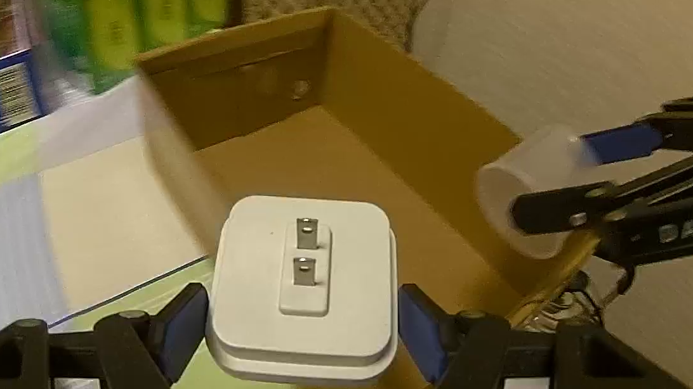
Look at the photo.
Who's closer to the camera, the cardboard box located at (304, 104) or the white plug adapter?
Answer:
That's the white plug adapter.
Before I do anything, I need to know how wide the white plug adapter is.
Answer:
My estimate is 57 mm.
